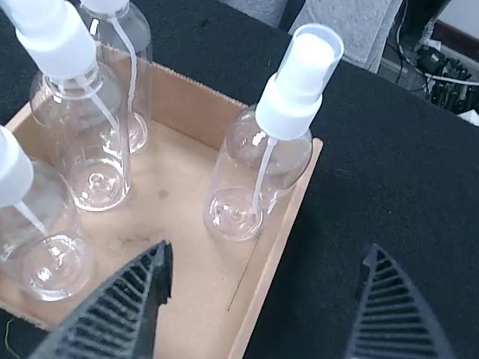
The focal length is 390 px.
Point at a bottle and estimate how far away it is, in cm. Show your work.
Location: (263, 157)
Edge pixels: (243, 111), (310, 157)
Apparent size = sqrt((310 - 243)^2 + (157 - 111)^2) = 81 px
Actual size: about 3.6 cm
Depth = focal length * actual size / apparent size = 390 * 3.6 / 81 = 17.3 cm
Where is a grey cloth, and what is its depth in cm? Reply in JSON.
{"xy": [364, 22], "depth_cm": 39.4}
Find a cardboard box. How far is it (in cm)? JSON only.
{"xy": [221, 280], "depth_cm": 23.1}
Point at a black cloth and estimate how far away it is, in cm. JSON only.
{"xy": [404, 181], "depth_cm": 28.4}
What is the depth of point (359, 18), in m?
0.394
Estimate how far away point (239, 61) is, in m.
0.314
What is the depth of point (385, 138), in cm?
29.9
